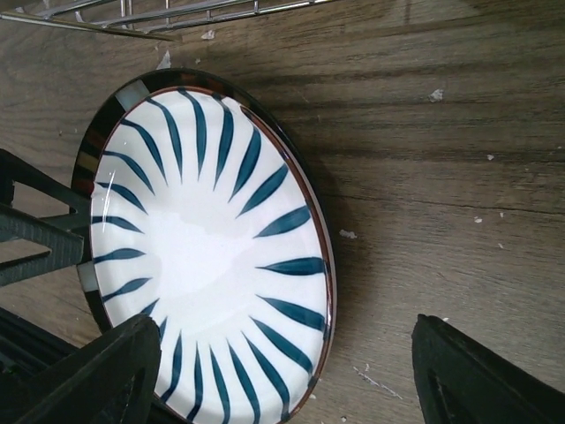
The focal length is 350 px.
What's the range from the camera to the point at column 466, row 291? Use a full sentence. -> From where the picture was taken, the point at column 466, row 291 is about 0.156 meters away.
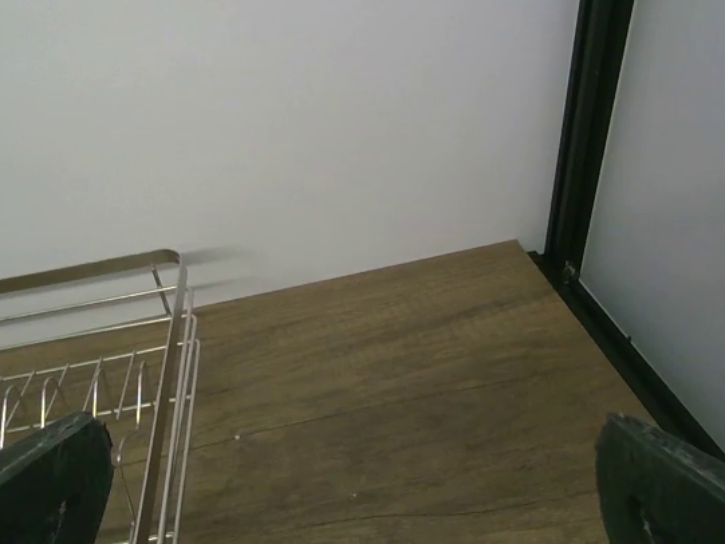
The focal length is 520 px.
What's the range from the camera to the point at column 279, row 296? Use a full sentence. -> From where the picture was taken, the point at column 279, row 296 is about 0.528 meters away.
